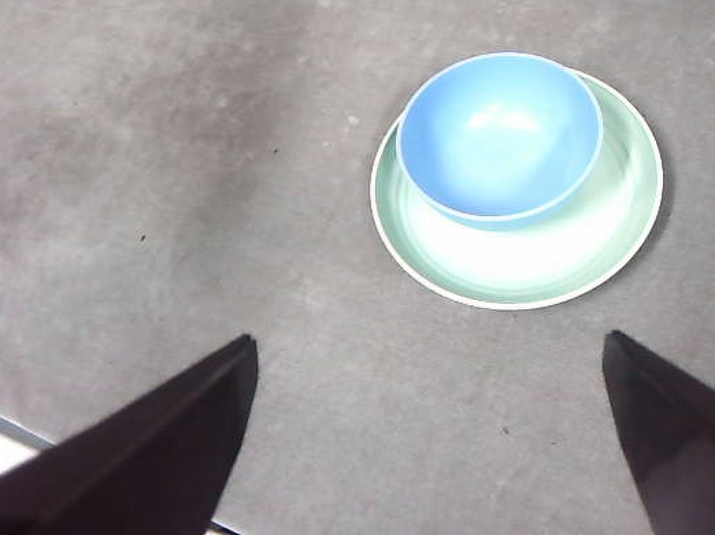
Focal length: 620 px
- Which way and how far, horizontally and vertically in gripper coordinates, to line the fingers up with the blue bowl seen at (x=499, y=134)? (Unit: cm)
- 5.4 cm right, 5.0 cm down
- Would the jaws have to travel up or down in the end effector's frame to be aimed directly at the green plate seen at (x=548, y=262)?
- down
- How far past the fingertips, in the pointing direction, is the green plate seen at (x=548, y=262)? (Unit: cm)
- 27.1 cm
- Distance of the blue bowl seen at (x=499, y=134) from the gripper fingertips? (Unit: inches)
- 14.5 in
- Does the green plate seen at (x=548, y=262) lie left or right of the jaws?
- right
